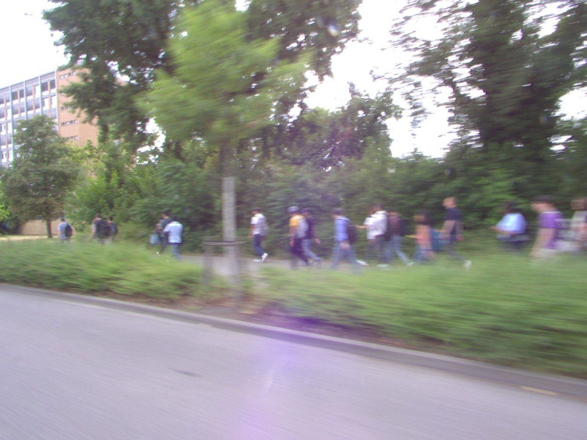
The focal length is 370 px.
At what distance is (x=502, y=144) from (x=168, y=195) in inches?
522

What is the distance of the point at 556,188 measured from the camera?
396 inches

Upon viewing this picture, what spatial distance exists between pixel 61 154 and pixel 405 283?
40.7 metres

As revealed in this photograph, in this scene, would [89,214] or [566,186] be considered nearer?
[566,186]

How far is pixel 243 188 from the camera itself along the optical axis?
48.1 ft

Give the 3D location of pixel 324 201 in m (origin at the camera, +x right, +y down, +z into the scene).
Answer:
(1.15, -0.64, 13.48)

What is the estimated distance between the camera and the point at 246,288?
6741mm

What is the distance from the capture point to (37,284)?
901 cm

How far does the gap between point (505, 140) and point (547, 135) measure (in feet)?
4.01

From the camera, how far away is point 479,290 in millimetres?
4040

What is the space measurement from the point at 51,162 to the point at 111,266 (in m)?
34.5

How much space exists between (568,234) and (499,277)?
242cm

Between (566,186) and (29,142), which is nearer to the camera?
(566,186)

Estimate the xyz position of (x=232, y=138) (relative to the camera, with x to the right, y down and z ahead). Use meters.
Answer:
(-1.10, -1.41, 6.73)

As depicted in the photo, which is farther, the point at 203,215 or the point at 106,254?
the point at 203,215

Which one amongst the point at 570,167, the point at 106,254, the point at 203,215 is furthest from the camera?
the point at 203,215

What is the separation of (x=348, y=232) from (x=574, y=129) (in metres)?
8.23

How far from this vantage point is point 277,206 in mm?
14849

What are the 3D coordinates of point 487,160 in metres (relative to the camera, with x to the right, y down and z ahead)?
(6.44, -1.88, 11.89)

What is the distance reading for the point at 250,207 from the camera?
1445 centimetres

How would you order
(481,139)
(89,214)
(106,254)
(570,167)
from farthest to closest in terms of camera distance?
(89,214), (481,139), (570,167), (106,254)

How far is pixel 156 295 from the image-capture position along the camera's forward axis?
22.6 ft

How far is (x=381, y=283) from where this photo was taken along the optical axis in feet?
14.7
